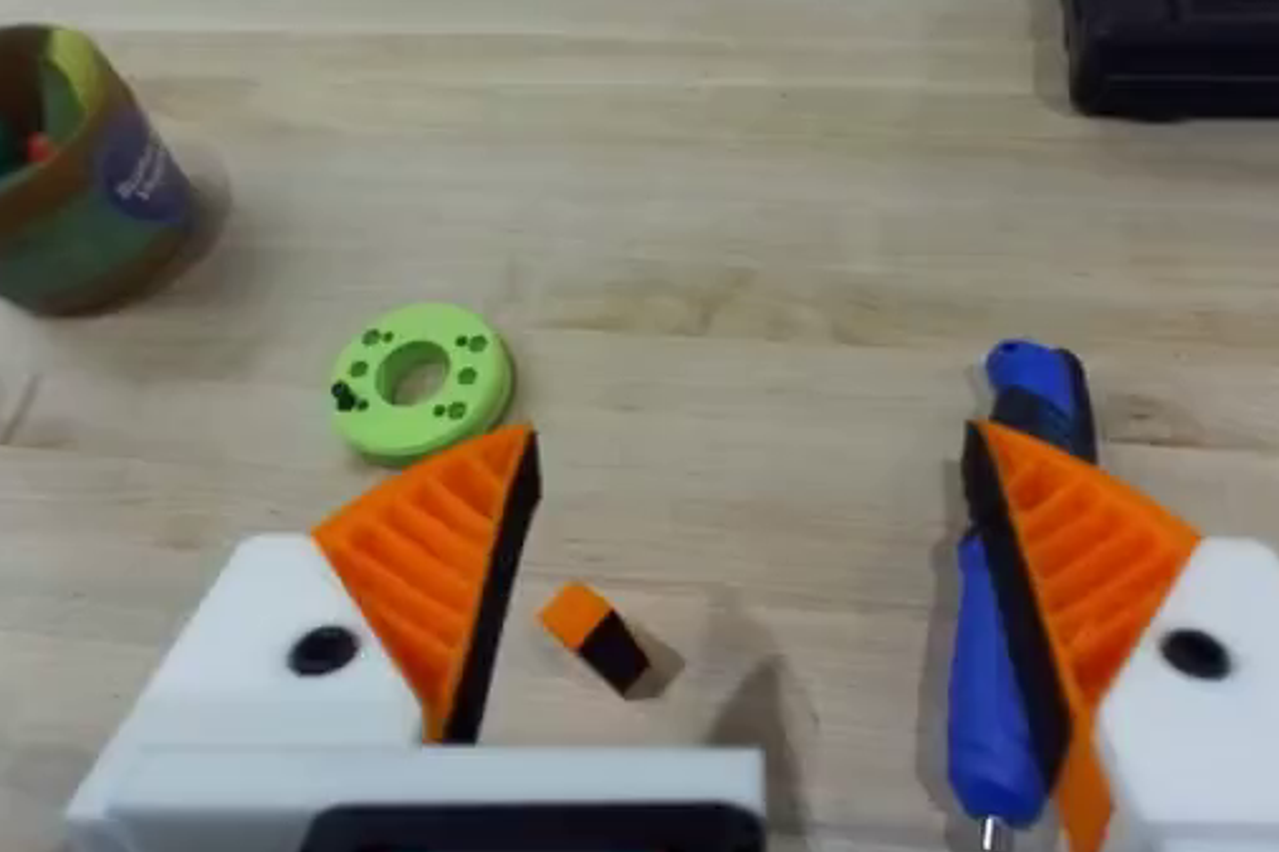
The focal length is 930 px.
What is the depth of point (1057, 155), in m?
0.518
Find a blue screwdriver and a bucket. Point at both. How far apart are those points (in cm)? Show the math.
Blue screwdriver: at (1037, 375), depth ~ 41.2 cm
Bucket: at (59, 236), depth ~ 46.9 cm
Gap in the image plane ~ 48.4 cm
Depth gap = 46.9 - 41.2 = 5.7 cm
Distance = sqrt(gap in the image plane**2 + depth gap**2) = sqrt(48.4**2 + 5.7**2) = 48.7 cm
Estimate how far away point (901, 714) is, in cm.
38.0
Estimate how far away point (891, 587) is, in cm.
40.6
